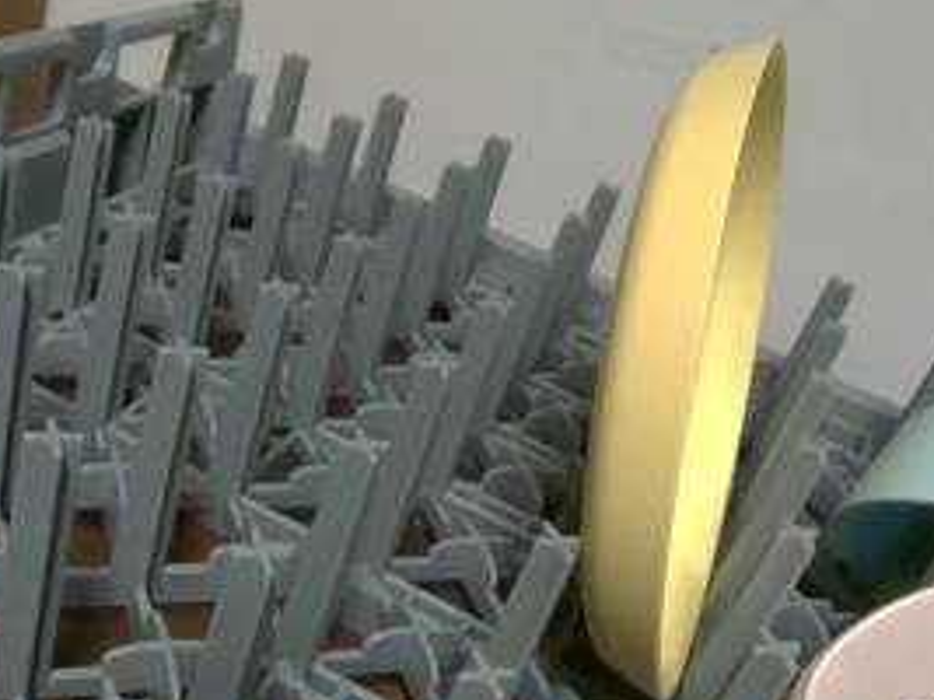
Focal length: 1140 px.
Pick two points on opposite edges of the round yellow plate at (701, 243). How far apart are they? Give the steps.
Actual size ≈ 15.4 cm
Edges: (621, 673), (737, 54)
Size in the image = √((737 − 621)² + (673 − 54)²) = 630 px
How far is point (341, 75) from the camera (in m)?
0.65
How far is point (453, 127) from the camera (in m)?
0.63
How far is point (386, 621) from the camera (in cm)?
33.8
